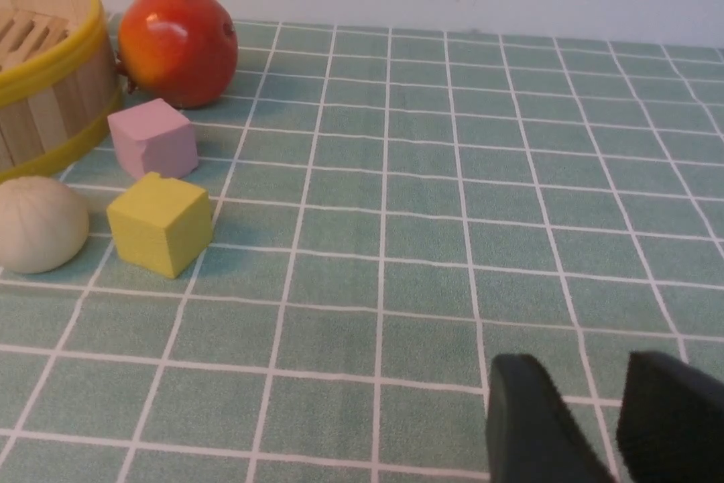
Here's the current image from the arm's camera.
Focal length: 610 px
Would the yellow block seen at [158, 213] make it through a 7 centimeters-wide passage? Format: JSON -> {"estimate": true}
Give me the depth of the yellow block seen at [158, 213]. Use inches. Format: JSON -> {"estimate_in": 11.5}
